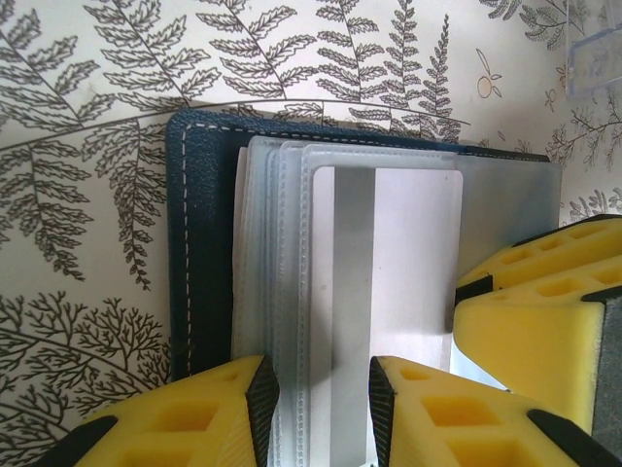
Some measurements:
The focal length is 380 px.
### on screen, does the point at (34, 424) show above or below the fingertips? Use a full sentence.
In the image, the point at (34, 424) is below the fingertips.

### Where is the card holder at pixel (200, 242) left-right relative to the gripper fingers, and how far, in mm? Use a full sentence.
The lateral offset of the card holder at pixel (200, 242) from the gripper fingertips is 27mm left.

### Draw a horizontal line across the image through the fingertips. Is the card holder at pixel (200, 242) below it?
No.

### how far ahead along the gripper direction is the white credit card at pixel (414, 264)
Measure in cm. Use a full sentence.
Depth-wise, along the approach, the white credit card at pixel (414, 264) lies in front of the fingers by 2.5cm.

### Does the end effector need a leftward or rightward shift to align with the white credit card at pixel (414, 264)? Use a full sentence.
With respect to the fingers, the white credit card at pixel (414, 264) is located on the right.

